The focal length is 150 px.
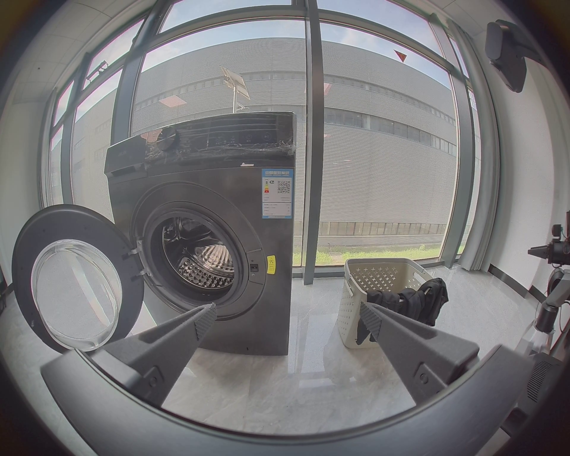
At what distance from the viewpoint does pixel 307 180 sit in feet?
2.89

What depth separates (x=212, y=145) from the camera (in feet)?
0.94

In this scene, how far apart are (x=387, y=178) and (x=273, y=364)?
1282mm

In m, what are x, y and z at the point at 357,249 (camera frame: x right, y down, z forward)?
(0.562, 0.168, 1.115)

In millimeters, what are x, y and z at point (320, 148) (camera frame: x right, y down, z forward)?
(190, -429, 763)

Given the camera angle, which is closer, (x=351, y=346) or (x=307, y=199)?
(x=351, y=346)

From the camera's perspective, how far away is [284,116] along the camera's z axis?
0.923 feet

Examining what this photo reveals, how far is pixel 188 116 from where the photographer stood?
0.80 meters

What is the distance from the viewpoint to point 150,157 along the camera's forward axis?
28.2 centimetres

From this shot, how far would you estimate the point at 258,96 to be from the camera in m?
0.78

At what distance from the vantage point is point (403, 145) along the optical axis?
86.6 centimetres

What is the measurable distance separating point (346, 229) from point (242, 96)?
3.745 ft

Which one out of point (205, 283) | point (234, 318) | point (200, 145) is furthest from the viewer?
point (205, 283)

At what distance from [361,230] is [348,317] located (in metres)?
0.70

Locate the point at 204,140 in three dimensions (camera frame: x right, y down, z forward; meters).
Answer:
(-0.173, -0.189, 0.283)

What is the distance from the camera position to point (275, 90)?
30.11 inches

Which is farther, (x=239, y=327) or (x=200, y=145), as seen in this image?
(x=239, y=327)

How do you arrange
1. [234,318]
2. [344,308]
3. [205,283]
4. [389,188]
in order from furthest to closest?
[389,188] → [344,308] → [205,283] → [234,318]

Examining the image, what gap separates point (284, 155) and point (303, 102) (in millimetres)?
813

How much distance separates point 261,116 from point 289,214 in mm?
223

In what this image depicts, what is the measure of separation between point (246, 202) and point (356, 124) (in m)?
0.96

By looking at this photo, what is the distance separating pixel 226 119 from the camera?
0.914ft
